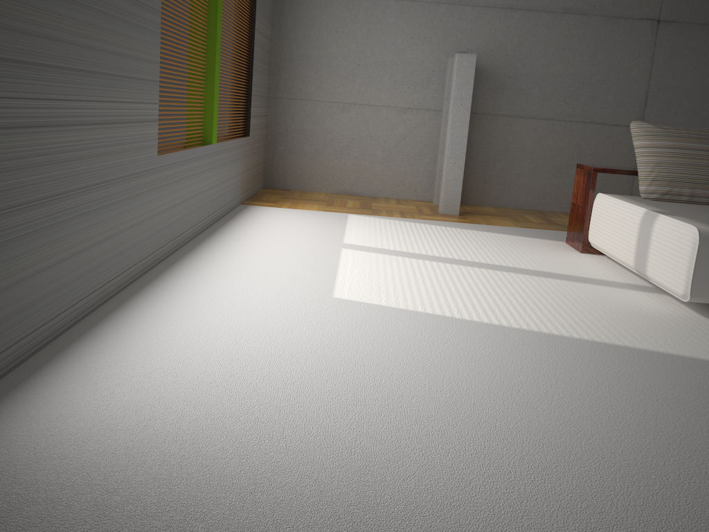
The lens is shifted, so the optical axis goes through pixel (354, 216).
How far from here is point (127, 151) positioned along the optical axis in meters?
3.09

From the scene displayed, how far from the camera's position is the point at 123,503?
60.4 inches

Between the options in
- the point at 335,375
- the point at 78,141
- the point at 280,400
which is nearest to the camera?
the point at 280,400

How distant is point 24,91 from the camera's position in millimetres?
2122

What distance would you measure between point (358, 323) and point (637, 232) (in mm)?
2268

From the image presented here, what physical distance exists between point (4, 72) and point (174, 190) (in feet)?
6.35

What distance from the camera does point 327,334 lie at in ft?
9.15

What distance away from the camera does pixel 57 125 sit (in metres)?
2.36

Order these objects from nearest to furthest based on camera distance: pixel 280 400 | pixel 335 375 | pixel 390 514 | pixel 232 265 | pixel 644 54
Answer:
pixel 390 514, pixel 280 400, pixel 335 375, pixel 232 265, pixel 644 54

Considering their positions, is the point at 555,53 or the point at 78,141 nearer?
the point at 78,141

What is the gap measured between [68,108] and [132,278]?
3.77 ft

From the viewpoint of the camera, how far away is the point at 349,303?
3275 millimetres

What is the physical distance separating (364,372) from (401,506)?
0.83 metres

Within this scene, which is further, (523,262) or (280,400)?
(523,262)

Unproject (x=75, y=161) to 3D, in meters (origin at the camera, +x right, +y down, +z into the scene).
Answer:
(-1.16, -0.23, 2.54)

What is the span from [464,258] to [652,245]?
1.26 meters

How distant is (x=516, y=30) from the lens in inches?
279

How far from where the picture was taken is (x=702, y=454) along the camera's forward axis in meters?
2.01

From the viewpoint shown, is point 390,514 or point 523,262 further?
point 523,262

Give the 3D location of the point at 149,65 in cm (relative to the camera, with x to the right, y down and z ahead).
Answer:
(-110, -81, 329)

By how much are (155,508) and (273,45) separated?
6306 millimetres

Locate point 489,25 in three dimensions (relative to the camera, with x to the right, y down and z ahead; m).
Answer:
(1.57, -2.21, 7.09)

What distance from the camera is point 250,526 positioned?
58.7 inches
